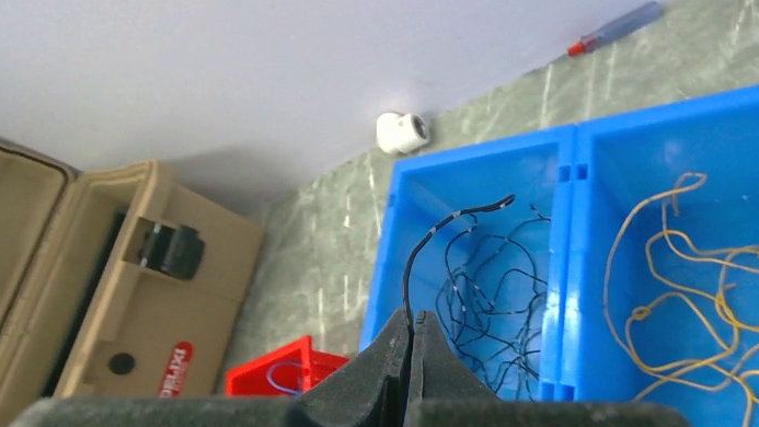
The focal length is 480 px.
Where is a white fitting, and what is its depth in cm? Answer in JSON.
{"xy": [403, 136], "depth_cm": 52.2}
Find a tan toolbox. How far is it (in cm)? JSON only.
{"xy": [68, 279], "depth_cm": 62.9}
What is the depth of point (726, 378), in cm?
30.3
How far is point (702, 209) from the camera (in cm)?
33.8
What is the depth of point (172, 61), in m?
0.485
